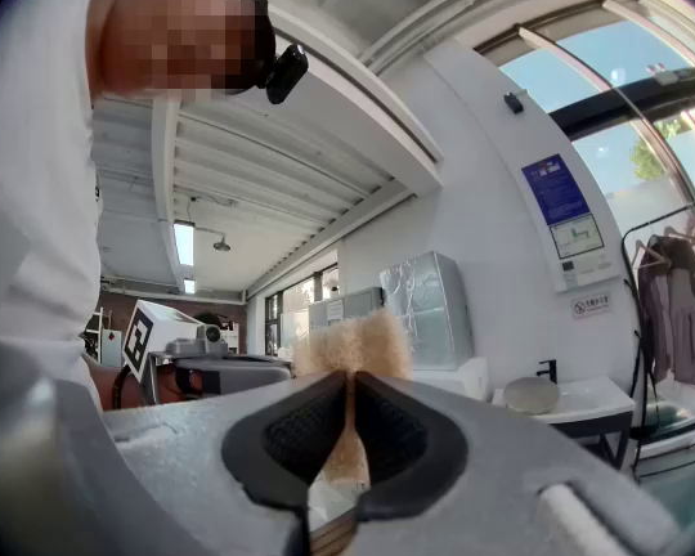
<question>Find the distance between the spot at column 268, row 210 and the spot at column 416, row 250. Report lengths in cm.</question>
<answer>Around 166.7 centimeters</answer>
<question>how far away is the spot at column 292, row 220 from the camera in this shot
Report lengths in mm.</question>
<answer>Around 2330 millimeters</answer>
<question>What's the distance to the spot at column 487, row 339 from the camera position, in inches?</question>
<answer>Around 43.2 inches</answer>
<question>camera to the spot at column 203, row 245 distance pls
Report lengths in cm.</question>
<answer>Around 263.4 centimeters</answer>
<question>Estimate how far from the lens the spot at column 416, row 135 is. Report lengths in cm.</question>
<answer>Around 125.2 centimeters</answer>
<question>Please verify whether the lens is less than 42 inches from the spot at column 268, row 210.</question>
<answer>No</answer>
